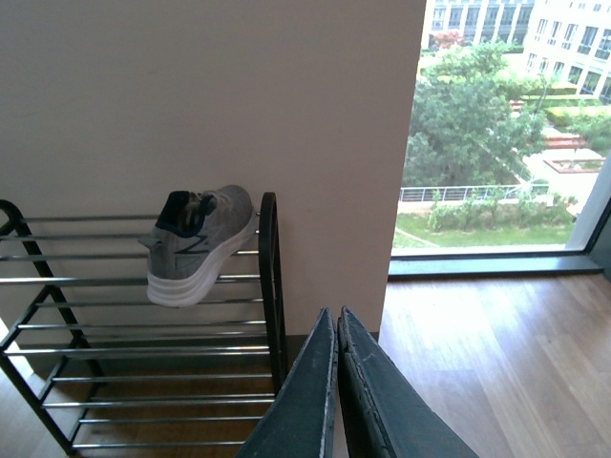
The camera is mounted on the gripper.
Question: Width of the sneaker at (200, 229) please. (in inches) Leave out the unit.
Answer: 4.2

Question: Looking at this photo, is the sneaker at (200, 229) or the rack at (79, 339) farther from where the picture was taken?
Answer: rack

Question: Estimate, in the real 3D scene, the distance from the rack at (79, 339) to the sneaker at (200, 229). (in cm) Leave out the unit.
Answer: 52.5

